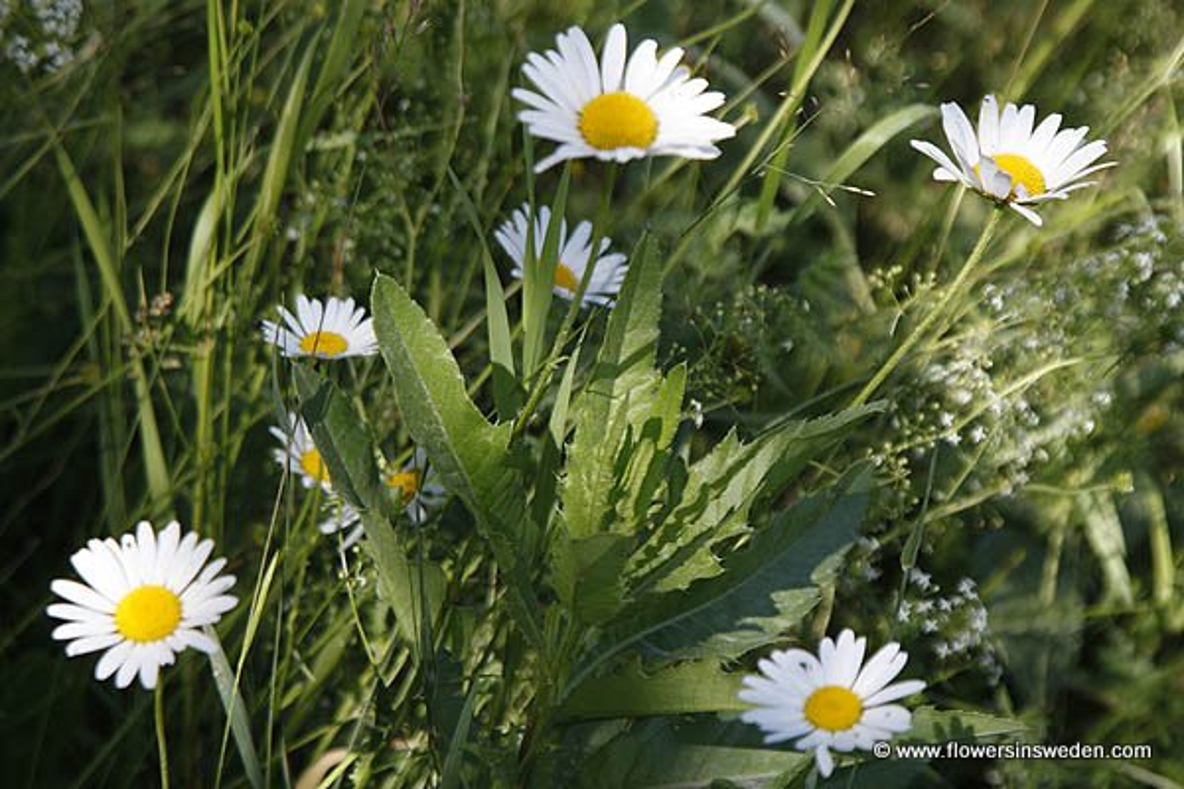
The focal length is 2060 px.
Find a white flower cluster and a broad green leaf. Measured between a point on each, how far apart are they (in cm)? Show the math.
White flower cluster: pixel (950, 622), depth ≈ 50.3 cm
Broad green leaf: pixel (458, 438), depth ≈ 43.7 cm
Difference in the image plane ≈ 12.5 cm
Depth difference = 50.3 − 43.7 = 6.6 cm
Distance = √(difference in the image plane² + depth difference²) = √(12.5² + 6.6²) = 14.1 cm
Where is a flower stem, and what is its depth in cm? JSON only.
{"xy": [932, 312], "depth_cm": 42.6}
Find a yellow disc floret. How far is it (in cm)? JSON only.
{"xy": [618, 121], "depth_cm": 42.2}
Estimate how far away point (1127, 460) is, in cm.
57.1
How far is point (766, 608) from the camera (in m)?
0.443
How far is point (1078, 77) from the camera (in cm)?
65.5
